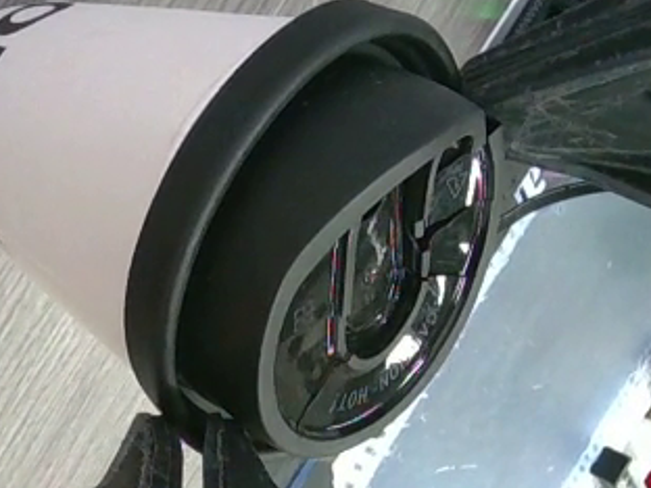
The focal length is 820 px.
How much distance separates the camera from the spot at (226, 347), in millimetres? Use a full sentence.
The range from the camera to the spot at (226, 347) is 126 mm.
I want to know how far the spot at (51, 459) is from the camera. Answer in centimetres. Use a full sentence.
The spot at (51, 459) appears at a camera distance of 26.6 cm.
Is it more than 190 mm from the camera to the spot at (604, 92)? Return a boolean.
false
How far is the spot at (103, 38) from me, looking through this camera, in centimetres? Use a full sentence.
The z-distance from the camera to the spot at (103, 38) is 16.2 cm.
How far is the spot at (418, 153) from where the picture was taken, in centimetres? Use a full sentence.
The range from the camera to the spot at (418, 153) is 13.1 cm.
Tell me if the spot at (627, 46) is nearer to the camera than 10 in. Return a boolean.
true
